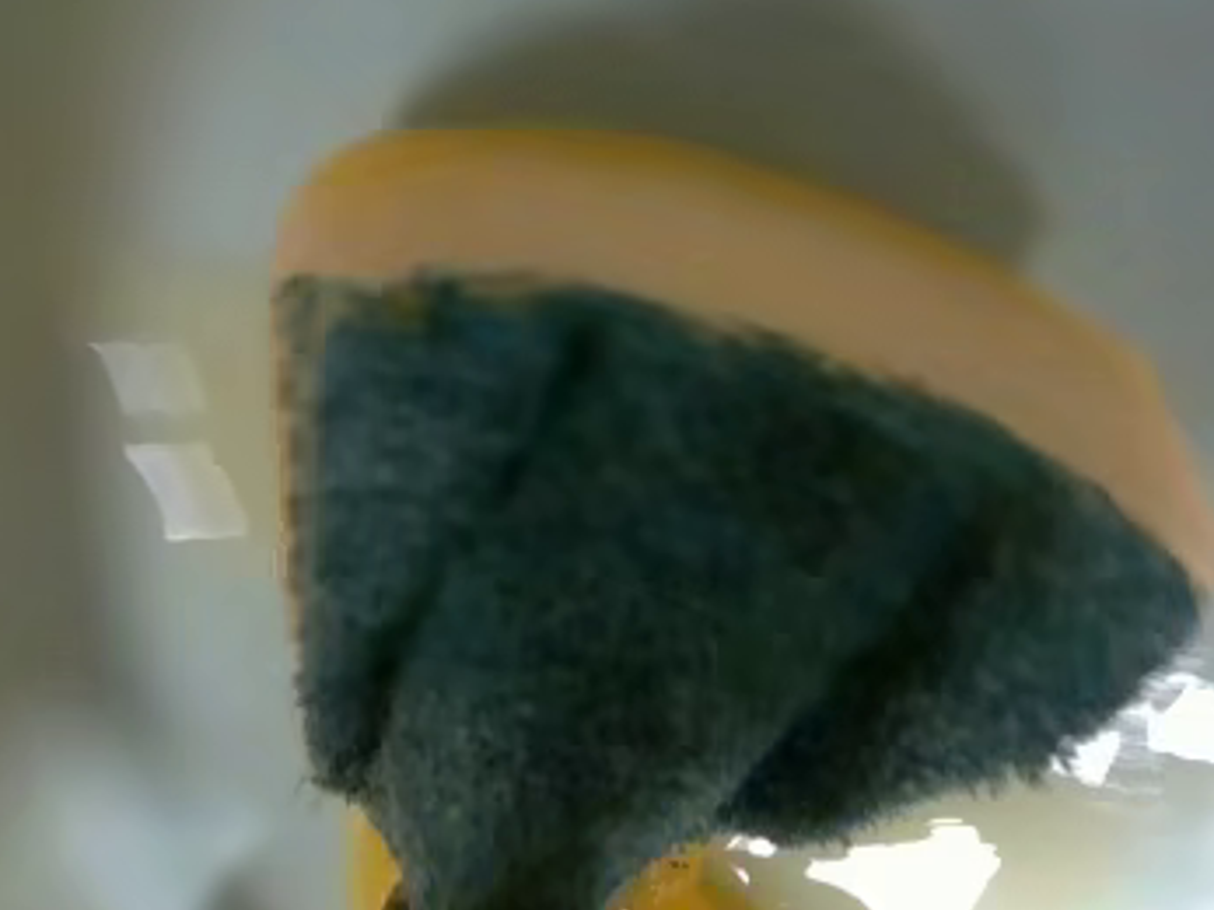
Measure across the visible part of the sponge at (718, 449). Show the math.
True span ≈ 6.3 cm
Edges: (298, 676), (1019, 288)
Span in the image = √((1019 - 298)² + (676 - 288)²) = 819 px
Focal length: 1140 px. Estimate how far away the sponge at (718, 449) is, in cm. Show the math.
Distance = focal length × true span / span in the image = 1140 × 6.3 / 819 = 8.8 cm
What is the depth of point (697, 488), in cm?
7.9
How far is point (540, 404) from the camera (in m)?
0.079
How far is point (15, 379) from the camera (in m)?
0.089
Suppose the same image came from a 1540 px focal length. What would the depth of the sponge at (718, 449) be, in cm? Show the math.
Distance = focal length × true span / span in the image = 1540 × 6.3 / 819 = 11.8 cm
